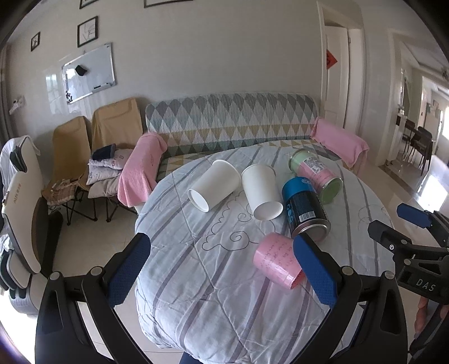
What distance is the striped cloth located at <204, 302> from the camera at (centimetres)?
~18.1 centimetres.

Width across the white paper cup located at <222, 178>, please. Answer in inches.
~2.3 inches.

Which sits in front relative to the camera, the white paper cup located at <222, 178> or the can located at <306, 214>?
The can.

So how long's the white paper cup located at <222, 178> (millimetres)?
~104 millimetres.

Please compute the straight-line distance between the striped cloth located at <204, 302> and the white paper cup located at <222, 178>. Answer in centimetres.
~21.1 centimetres.

